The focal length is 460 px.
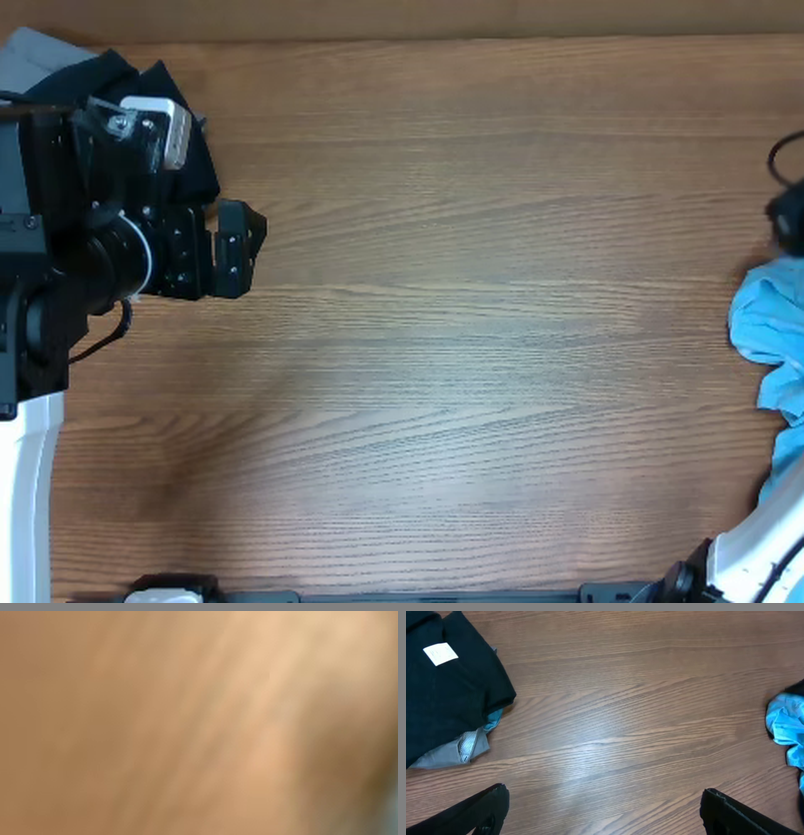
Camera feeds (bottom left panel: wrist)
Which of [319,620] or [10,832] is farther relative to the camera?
[10,832]

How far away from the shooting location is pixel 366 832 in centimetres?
13.3

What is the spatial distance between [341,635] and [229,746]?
4.7cm

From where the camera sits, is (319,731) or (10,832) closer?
(319,731)

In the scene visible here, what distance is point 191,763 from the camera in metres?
0.151

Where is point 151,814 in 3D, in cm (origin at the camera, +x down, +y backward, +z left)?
(3.2, -16.2, 1.6)

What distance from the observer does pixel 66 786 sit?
0.174 meters

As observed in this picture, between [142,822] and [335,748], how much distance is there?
74 mm

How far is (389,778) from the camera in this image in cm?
12.6

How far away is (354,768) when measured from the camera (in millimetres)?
130

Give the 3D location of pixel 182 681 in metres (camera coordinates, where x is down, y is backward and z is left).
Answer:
(-0.012, -0.145, 0.005)

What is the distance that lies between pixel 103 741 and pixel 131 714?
1.6cm

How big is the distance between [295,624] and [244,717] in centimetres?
3.1

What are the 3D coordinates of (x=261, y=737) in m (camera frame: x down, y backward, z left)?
(0.004, -0.139, -0.019)

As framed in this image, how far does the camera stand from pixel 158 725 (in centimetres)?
15.2

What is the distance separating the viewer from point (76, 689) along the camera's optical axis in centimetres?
16.1

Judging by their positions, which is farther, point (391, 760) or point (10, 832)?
point (10, 832)

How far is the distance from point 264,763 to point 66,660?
0.240ft

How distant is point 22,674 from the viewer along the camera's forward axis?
0.169 meters

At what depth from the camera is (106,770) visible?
0.541 feet

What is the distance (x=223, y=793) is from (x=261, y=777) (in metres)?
0.015
